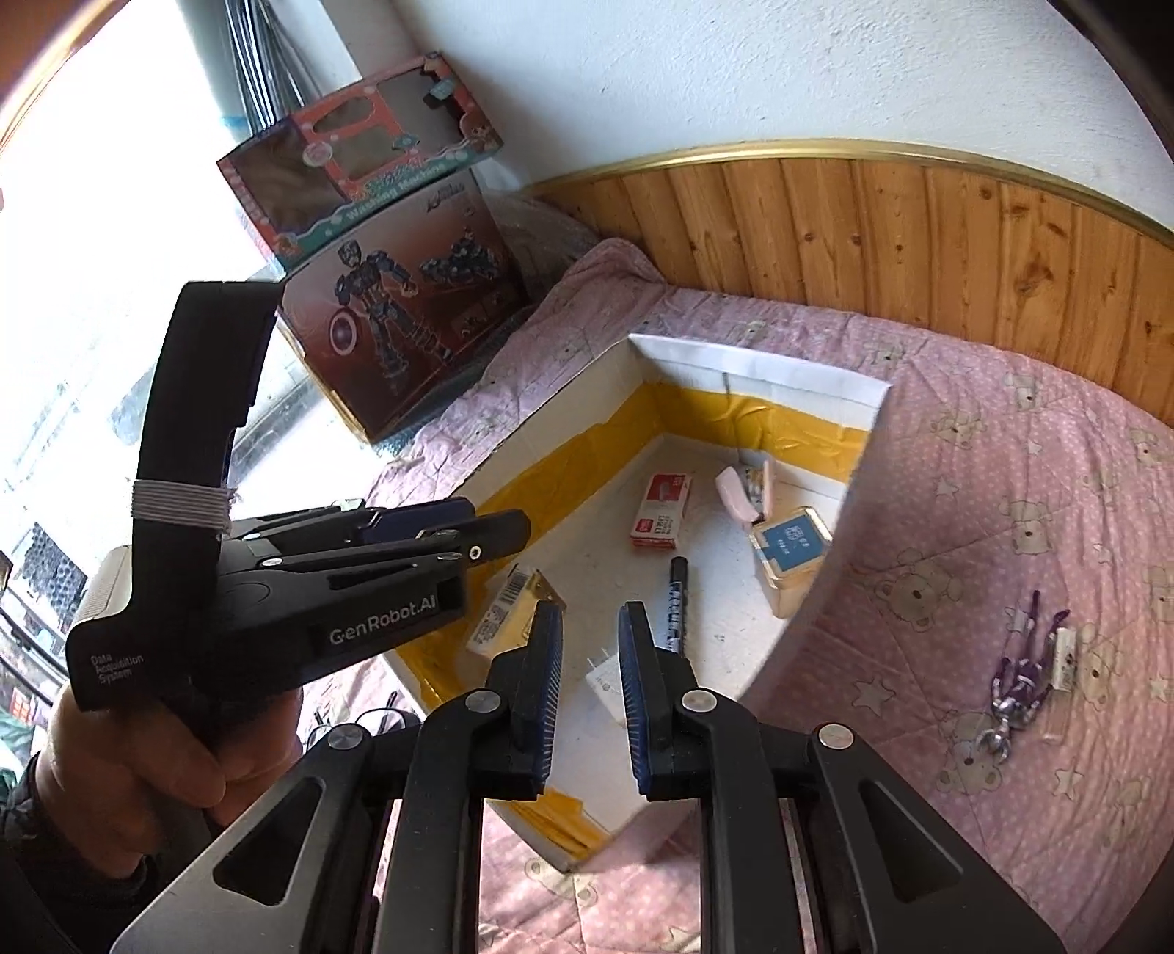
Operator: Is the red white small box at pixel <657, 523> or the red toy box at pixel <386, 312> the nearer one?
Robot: The red white small box.
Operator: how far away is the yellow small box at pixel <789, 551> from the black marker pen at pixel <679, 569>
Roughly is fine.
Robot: Approximately 9 centimetres.
